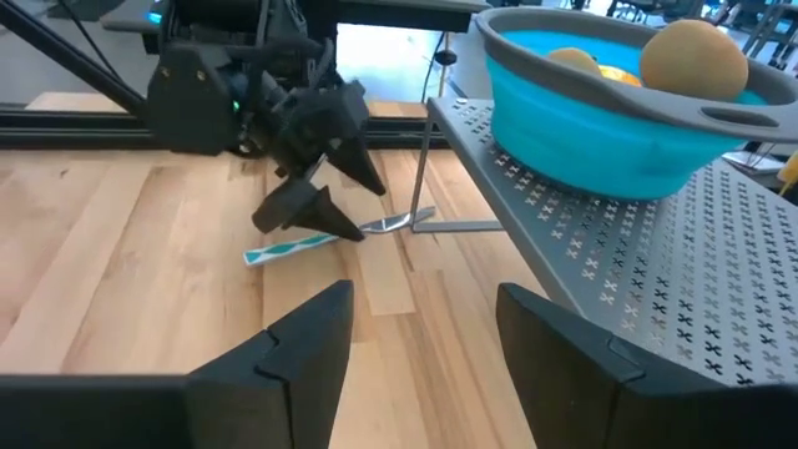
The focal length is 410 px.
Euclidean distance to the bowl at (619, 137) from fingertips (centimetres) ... 16.8
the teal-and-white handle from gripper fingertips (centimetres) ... 32.6
